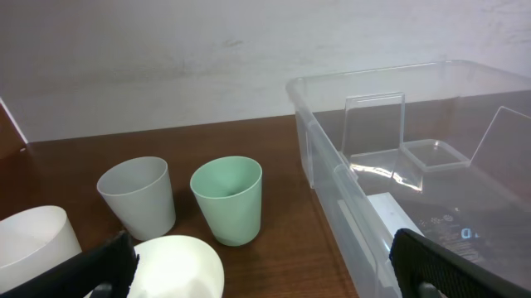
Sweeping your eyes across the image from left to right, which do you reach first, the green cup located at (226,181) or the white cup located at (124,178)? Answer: the white cup
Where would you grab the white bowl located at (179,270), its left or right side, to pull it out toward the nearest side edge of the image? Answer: left
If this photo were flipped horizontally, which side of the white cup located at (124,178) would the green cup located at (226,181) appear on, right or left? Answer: left
